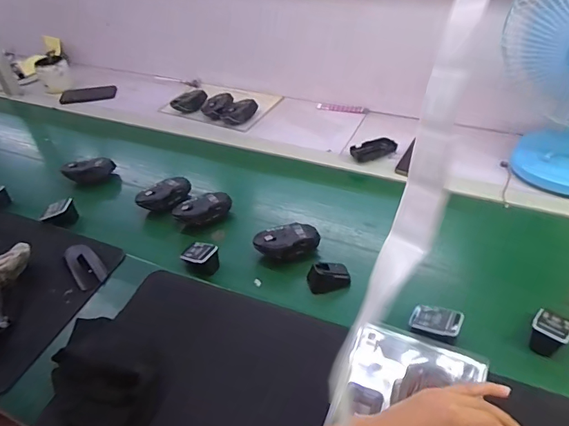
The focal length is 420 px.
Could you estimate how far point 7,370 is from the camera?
2.173ft

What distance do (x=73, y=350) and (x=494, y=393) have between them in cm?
57.1

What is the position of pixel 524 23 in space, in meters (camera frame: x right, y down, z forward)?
(0.413, -0.327, 0.732)

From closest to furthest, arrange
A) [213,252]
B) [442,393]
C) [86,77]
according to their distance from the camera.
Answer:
[442,393] → [213,252] → [86,77]

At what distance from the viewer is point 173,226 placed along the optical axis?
35.12 inches

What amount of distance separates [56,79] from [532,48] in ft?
4.204

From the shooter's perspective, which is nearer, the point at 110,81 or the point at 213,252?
the point at 213,252

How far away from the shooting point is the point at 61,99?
130.1 cm

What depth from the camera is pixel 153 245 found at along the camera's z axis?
3.684 feet

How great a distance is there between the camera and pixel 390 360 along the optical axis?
532mm

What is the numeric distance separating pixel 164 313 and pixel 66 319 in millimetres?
166

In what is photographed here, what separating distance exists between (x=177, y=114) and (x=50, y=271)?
1.955 feet

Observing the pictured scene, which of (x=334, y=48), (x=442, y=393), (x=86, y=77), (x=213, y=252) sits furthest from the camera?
(x=86, y=77)

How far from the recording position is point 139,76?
133.5 cm

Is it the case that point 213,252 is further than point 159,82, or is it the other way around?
point 159,82

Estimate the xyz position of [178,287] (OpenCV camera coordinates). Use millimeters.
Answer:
(-185, 130, 732)

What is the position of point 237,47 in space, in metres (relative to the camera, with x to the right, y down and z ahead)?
(-0.145, -0.511, 1.303)

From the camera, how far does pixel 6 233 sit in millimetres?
836

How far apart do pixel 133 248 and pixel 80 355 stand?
480 mm

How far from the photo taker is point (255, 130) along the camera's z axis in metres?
1.089

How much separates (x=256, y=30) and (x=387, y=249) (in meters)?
1.101

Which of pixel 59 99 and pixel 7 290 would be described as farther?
pixel 59 99

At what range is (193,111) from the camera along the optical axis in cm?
117.8
